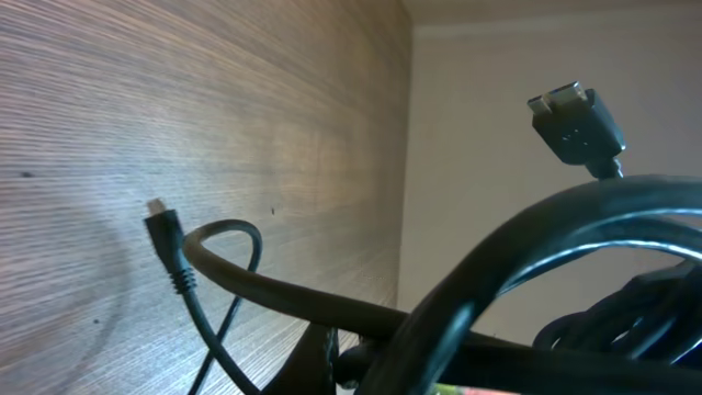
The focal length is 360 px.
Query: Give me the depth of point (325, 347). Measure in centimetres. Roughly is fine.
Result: About 7 centimetres from the camera.
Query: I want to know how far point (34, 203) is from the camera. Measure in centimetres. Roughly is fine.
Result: Estimated at 16 centimetres.
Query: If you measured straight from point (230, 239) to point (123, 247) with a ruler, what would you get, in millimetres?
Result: Looks like 93 millimetres.
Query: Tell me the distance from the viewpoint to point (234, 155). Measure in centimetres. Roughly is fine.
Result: 29 centimetres from the camera.
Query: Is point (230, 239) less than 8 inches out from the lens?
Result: nope
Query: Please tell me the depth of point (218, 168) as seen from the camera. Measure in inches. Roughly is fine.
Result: It's about 11 inches away.
